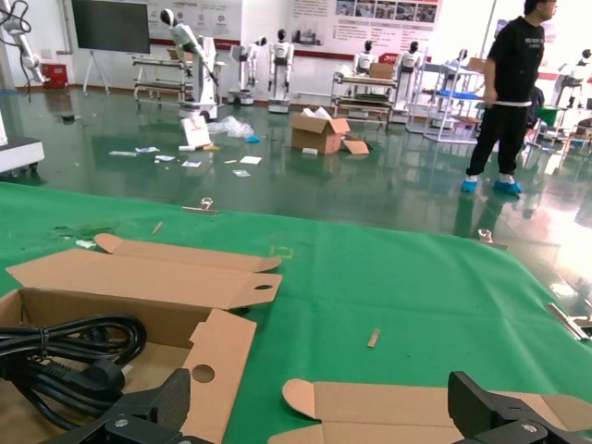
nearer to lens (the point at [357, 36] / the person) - the person
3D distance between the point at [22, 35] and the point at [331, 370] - 6.74 meters
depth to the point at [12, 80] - 5.26 meters
